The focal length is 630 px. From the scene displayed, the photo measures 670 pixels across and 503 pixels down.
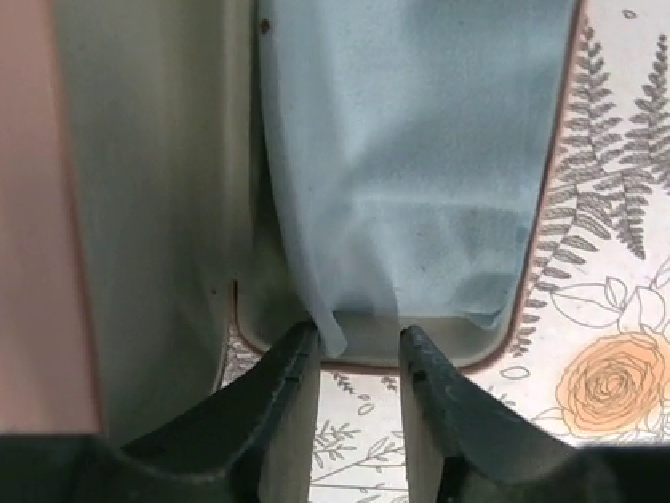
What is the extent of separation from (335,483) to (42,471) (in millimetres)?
172

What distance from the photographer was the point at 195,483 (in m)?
0.048

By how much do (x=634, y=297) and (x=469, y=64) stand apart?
0.303 feet

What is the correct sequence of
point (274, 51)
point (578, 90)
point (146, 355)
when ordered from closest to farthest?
point (146, 355), point (274, 51), point (578, 90)

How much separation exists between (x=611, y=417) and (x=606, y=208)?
7.6 cm

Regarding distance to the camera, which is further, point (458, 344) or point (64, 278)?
point (458, 344)

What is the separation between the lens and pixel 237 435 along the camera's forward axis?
0.081 metres

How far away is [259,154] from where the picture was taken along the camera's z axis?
0.458 feet

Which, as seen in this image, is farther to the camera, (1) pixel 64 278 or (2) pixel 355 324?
(2) pixel 355 324

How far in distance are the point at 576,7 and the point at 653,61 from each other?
0.087ft

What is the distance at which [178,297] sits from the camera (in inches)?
4.77

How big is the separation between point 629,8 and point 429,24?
0.052 m

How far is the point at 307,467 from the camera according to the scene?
13.1 centimetres

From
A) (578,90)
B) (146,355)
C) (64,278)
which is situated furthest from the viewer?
(578,90)

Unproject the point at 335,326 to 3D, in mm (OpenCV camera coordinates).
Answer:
(0, 18, 152)

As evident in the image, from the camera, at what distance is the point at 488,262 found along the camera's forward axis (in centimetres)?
15.2

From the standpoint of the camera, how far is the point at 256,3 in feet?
0.419

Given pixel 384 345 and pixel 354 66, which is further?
pixel 384 345

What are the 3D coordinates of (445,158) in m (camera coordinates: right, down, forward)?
(0.025, -0.021, 0.141)

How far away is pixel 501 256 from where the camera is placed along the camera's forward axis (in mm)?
151

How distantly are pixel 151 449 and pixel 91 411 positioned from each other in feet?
0.066

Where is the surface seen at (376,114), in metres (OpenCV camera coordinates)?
(0.009, -0.030, 0.136)

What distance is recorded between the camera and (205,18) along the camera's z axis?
0.396 feet
